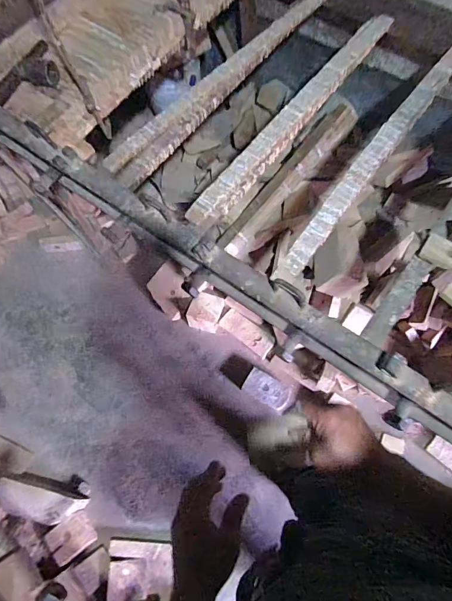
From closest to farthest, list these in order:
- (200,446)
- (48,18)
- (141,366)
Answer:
(48,18), (200,446), (141,366)

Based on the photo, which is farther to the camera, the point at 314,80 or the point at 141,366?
the point at 141,366

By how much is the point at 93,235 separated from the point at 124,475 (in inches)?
40.15

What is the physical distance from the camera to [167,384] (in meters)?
1.560

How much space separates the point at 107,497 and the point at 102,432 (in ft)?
0.787

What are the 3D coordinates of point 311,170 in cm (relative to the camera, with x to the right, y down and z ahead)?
(32.7, -47.9, 142.0)

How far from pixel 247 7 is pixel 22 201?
1.287 metres

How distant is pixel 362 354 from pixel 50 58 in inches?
46.70

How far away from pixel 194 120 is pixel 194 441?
1121mm

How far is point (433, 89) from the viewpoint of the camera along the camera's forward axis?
104.4cm

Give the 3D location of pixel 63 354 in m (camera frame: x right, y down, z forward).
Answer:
(-0.681, 0.243, 1.674)

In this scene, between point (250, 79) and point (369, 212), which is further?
point (250, 79)

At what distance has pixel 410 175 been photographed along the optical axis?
1.495 m

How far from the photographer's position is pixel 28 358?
169.6cm

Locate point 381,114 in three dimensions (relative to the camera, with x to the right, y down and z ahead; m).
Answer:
(0.604, -0.707, 1.451)

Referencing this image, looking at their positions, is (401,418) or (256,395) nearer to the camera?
(401,418)

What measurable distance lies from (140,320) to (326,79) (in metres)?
1.124

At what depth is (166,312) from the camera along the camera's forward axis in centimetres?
164.0

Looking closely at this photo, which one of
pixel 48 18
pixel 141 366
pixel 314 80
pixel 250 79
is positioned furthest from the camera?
pixel 250 79

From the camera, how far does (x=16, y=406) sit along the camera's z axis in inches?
63.55

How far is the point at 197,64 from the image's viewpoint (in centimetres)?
173.3

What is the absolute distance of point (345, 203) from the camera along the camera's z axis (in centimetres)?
93.6

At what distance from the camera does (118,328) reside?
5.478 feet
